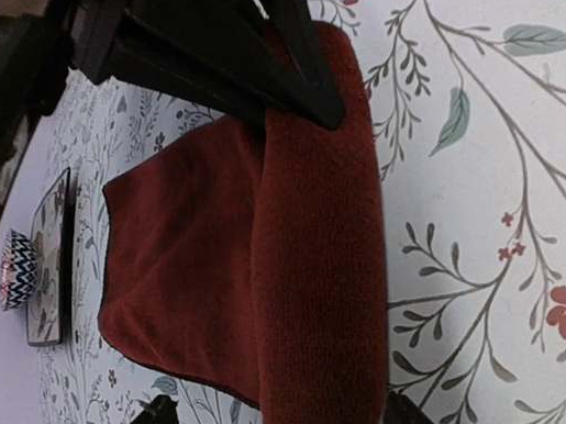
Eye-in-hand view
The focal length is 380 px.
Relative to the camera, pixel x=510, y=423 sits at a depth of 90 millimetres.
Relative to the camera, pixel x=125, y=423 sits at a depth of 245 millimetres.
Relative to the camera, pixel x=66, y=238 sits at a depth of 402 millimetres.
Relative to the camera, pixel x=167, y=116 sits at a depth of 272 millimetres.
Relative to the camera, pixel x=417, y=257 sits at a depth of 125 millimetres.
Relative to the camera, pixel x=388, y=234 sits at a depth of 135 millimetres.
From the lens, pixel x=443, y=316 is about 114 millimetres away.
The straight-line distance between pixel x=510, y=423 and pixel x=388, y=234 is 80 millimetres.
